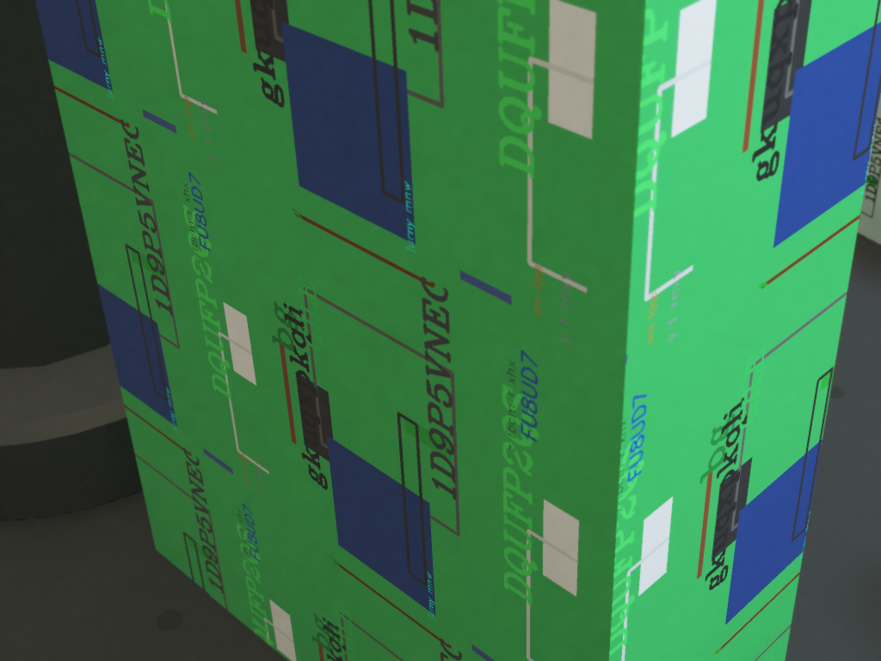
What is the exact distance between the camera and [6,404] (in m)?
0.374

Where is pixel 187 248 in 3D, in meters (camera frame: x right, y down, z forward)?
(-0.053, -0.017, 0.281)

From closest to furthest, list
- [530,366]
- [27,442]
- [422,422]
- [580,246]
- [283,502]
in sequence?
[580,246] → [530,366] → [422,422] → [283,502] → [27,442]

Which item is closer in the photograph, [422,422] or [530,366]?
[530,366]

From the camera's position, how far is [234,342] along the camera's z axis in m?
0.284

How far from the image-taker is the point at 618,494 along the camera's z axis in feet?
0.697

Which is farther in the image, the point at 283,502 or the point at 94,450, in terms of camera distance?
the point at 94,450

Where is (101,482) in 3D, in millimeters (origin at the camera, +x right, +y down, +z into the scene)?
(-96, 43, 382)

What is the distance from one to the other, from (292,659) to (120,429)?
3.33 inches

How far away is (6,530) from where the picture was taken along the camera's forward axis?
384mm

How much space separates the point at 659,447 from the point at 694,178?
0.157ft

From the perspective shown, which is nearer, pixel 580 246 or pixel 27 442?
pixel 580 246

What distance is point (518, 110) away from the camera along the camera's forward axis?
19.0 centimetres

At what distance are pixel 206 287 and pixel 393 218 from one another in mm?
73

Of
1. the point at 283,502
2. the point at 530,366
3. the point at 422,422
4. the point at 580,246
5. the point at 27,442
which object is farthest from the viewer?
the point at 27,442

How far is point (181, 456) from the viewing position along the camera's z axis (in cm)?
33.2

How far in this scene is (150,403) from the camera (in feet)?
1.086

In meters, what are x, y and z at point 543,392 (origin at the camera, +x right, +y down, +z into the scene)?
(0.016, 0.010, 0.215)

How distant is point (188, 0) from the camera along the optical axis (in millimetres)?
239

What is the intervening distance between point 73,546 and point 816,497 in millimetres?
211

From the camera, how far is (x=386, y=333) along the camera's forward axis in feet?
0.788

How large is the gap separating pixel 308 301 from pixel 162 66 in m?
0.053

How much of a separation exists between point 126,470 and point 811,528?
193 mm
